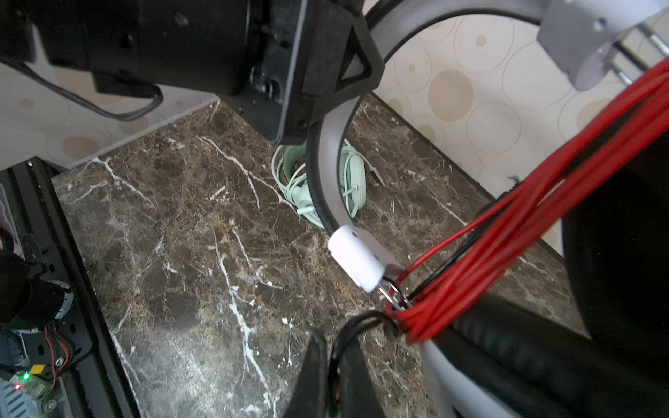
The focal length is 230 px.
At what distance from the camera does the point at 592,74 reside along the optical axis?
109 mm

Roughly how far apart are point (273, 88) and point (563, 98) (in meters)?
0.510

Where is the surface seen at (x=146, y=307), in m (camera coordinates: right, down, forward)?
(-0.307, 0.156, 0.383)

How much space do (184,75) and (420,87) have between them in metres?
0.597

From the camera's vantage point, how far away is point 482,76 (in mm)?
457

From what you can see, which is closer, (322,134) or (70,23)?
(70,23)

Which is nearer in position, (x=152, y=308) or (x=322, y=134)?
(x=322, y=134)

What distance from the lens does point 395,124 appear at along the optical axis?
1.987ft

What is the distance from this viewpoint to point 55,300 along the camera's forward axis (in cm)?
34.7

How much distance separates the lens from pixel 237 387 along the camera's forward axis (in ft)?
1.138

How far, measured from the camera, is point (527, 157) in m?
0.468

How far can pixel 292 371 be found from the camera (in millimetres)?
361

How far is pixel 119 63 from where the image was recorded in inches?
2.68

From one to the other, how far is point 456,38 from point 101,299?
768 mm

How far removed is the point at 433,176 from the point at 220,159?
48.2 cm

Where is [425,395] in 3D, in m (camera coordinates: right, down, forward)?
(0.141, 0.273, 0.360)

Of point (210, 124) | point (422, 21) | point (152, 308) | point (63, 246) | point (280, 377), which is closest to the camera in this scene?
point (422, 21)

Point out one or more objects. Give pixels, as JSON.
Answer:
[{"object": "red cord", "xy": [525, 216]}, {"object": "white slider", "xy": [356, 260]}]
